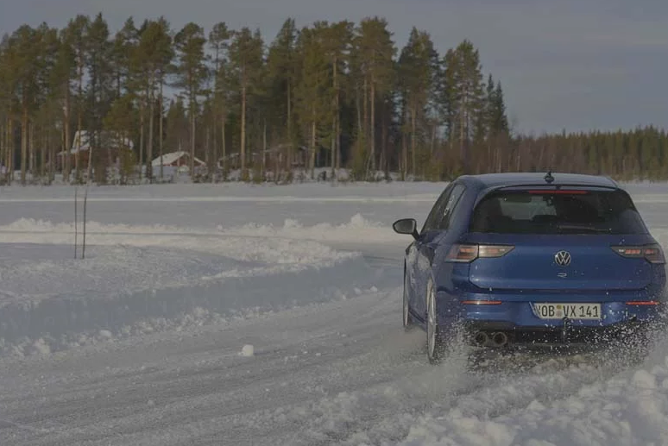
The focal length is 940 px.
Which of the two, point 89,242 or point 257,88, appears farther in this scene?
point 257,88

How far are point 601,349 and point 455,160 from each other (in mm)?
67903

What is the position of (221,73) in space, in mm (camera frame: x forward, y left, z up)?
(76157, 9106, 12078)

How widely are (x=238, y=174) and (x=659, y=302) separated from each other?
235ft

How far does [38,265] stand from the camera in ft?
45.9

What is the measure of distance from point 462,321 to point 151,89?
7269cm

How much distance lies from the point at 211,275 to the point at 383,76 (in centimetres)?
6447

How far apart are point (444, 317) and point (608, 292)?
129 centimetres

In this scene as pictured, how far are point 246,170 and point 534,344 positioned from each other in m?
61.1

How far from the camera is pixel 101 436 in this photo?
5.75 m

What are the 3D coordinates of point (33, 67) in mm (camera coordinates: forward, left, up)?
(79813, 25388, 13114)

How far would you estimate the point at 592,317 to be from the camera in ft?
23.8

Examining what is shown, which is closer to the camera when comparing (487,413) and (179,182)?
(487,413)

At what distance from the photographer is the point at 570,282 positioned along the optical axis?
23.7ft

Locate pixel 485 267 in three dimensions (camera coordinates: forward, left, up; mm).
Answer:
(7321, -1188, -352)

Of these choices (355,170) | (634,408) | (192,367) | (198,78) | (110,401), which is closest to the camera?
(634,408)

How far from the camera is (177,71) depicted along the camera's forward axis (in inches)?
3026

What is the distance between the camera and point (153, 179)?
7404 cm

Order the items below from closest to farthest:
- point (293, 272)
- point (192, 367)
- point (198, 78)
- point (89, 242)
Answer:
point (192, 367) < point (293, 272) < point (89, 242) < point (198, 78)

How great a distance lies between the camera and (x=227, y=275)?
43.9 ft

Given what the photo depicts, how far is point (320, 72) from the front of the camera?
7581 cm

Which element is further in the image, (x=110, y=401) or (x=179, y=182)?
(x=179, y=182)

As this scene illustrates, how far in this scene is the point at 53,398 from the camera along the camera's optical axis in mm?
6778
